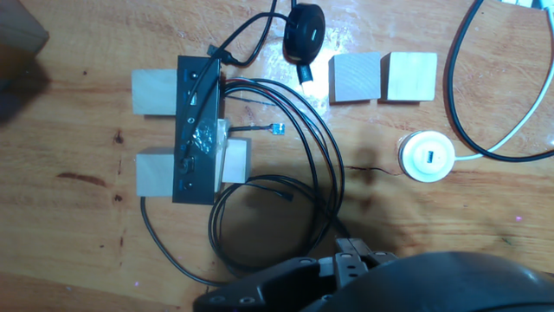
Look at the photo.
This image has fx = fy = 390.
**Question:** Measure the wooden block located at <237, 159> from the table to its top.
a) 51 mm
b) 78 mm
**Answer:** a)

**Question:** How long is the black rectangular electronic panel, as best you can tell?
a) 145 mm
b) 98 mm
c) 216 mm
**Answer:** a)

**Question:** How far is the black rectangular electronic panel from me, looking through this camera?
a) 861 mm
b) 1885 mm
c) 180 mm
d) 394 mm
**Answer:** d)

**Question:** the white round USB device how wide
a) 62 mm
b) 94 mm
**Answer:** a)

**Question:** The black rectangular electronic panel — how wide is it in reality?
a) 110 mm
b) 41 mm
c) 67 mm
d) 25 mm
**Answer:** b)

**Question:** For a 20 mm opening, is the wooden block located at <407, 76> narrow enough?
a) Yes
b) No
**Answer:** b)

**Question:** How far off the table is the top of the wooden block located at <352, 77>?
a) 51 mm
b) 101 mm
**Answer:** a)

